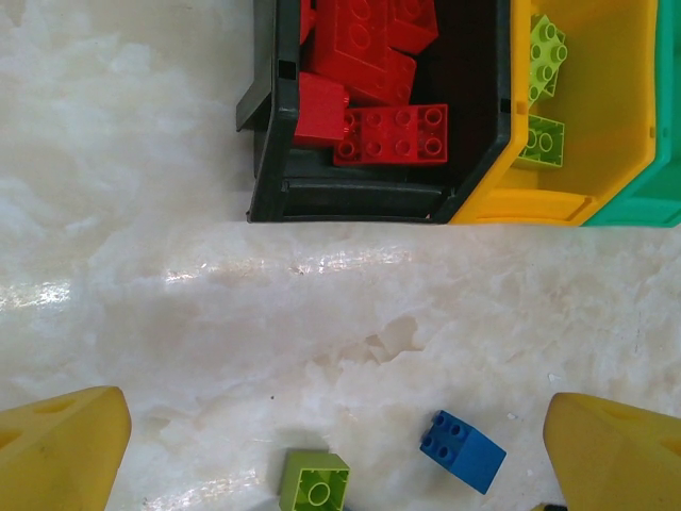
The lime cube at (314, 481), compared to the blue cube at (463, 452), appears on the left side in the image.
If the blue cube at (463, 452) were picked up and set down at the black bin at (271, 160), it would have traveled across the image to the left.
the depth move for the orange bin at (628, 128) to reach the black bin at (271, 160), relative to the camera, is closer
